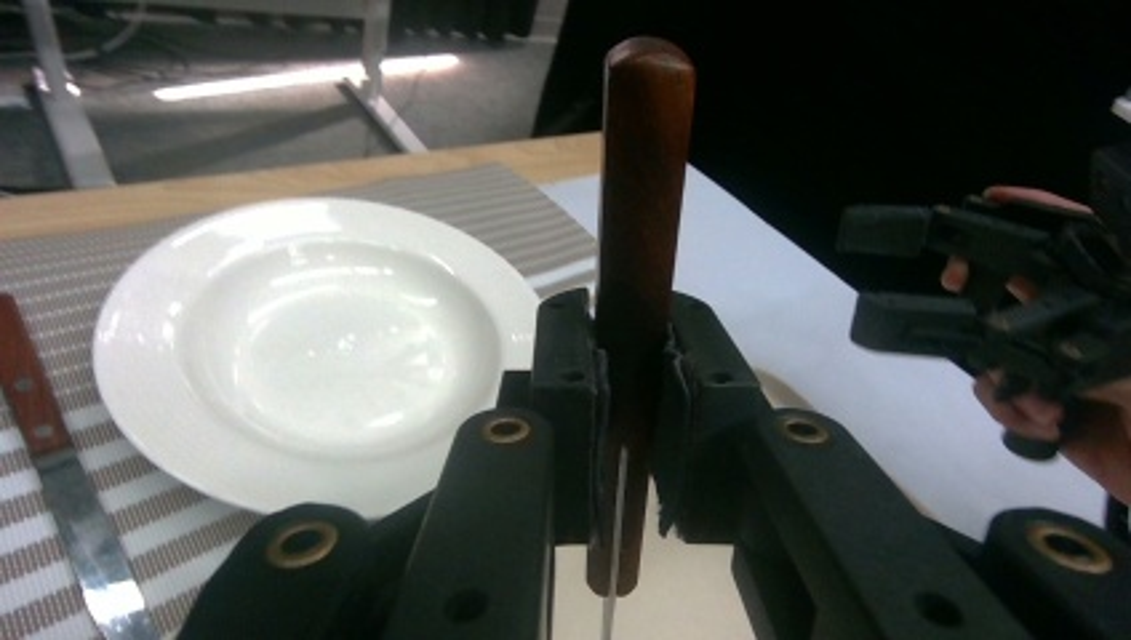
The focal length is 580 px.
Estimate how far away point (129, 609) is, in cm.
20.9
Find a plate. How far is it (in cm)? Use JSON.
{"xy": [316, 326], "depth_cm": 31.9}
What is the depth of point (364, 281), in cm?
34.8
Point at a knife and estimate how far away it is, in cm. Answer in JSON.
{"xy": [100, 564], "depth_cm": 21.5}
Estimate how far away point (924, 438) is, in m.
0.427
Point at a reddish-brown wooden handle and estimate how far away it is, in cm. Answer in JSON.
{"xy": [649, 73], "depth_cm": 7.2}
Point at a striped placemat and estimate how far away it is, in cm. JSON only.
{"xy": [60, 270], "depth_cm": 30.6}
